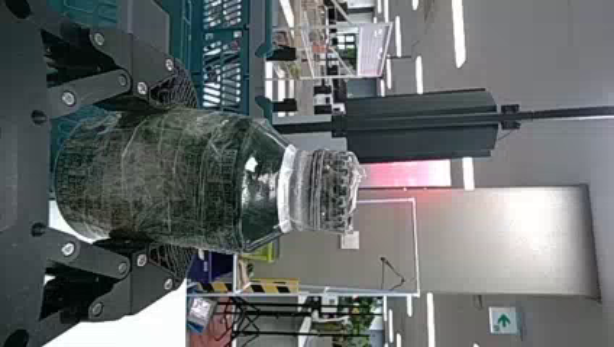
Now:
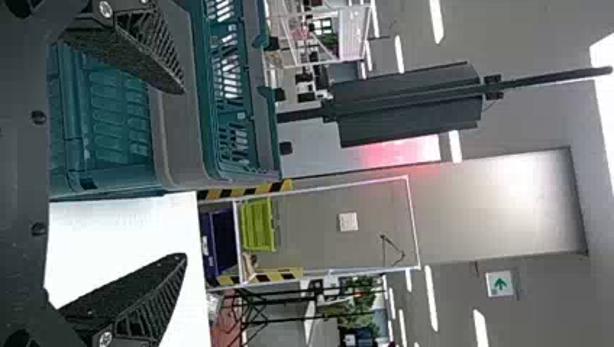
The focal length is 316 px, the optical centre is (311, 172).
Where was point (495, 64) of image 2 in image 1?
[519, 93]
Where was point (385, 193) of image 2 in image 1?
[391, 214]
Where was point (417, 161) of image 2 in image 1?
[429, 184]
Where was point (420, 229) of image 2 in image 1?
[423, 255]
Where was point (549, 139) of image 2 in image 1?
[567, 175]
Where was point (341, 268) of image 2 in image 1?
[337, 286]
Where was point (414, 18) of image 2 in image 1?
[437, 40]
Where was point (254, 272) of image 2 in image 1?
[248, 281]
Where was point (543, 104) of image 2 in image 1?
[563, 139]
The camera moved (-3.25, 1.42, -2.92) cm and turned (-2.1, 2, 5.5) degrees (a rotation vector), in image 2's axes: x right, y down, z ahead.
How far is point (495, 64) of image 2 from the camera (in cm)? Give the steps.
Match in image 1: (519, 93)
Lens distortion: small
Without the rotation = (519, 93) rotated by (2.1, -2, -5.5) degrees = (497, 64)
Disparity in x = 497 - 495 = 2 px, too small to triangulate
Depth by eye: about 285.8 cm
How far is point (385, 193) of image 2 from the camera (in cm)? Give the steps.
Match in image 1: (391, 214)
Lens distortion: small
Without the rotation = (391, 214) rotated by (2.1, -2, -5.5) degrees = (382, 195)
Disparity in x = 382 - 385 = -3 px, too small to triangulate
Depth by eye: about 219.8 cm
